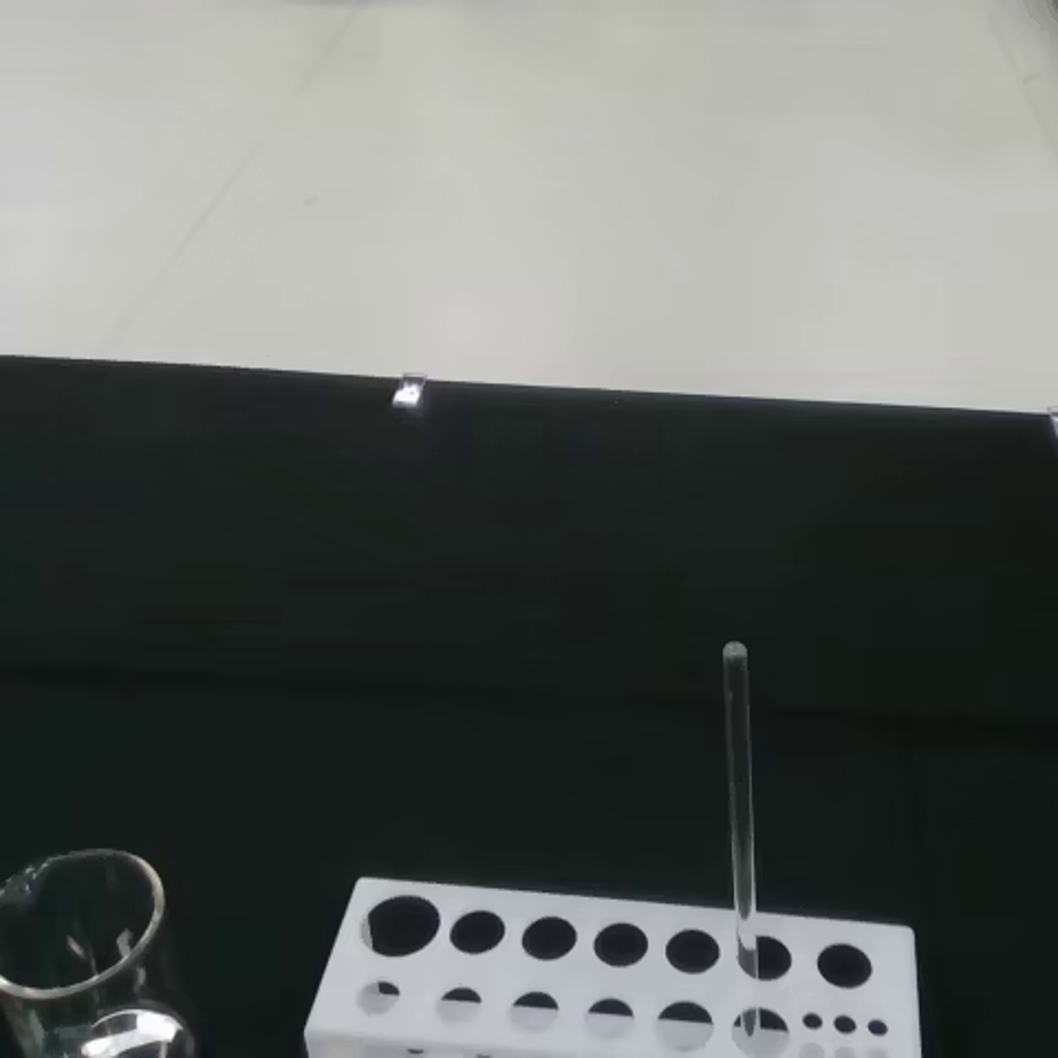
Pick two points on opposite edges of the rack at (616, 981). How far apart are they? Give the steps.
Real span ≈ 22.7 cm
Edges: (327, 967), (915, 967)
Span in the image = 915 − 327 = 588 px
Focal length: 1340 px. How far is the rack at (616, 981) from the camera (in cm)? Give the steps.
Depth = focal length × real span ÷ span in the image = 1340 × 22.7 ÷ 588 = 51.7 cm
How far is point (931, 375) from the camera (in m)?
2.376
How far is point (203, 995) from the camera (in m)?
0.601
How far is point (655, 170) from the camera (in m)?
3.028
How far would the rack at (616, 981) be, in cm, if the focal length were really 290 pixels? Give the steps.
Depth = focal length × real span ÷ span in the image = 290 × 22.7 ÷ 588 = 11.2 cm
